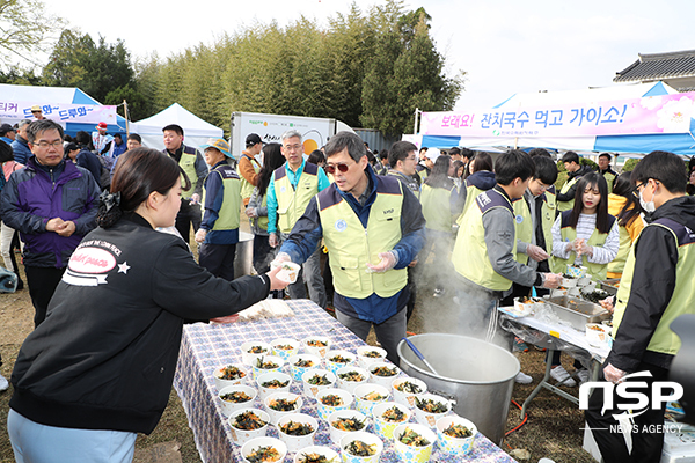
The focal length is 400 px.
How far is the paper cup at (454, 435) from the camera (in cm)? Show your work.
Endpoints: (436, 433), (478, 433)
Actual size ≈ 15.5 cm
Size in pixels = 478 - 436 = 42 px
Distance from the camera = focal length * actual size / size in pixels = 400 * 15.5 / 42 = 147.6 cm
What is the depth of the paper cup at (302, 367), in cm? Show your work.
Endpoints: (288, 362), (320, 362)
Actual size ≈ 16.1 cm
Size in pixels = 320 - 288 = 32 px
Distance from the camera = focal length * actual size / size in pixels = 400 * 16.1 / 32 = 201.3 cm
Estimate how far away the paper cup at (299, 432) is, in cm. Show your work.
Endpoints: (276, 427), (318, 427)
Actual size ≈ 15.5 cm
Size in pixels = 318 - 276 = 42 px
Distance from the camera = focal length * actual size / size in pixels = 400 * 15.5 / 42 = 147.6 cm
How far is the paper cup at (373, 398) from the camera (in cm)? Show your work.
Endpoints: (353, 395), (390, 395)
Actual size ≈ 16.0 cm
Size in pixels = 390 - 353 = 37 px
Distance from the camera = focal length * actual size / size in pixels = 400 * 16.0 / 37 = 173.0 cm
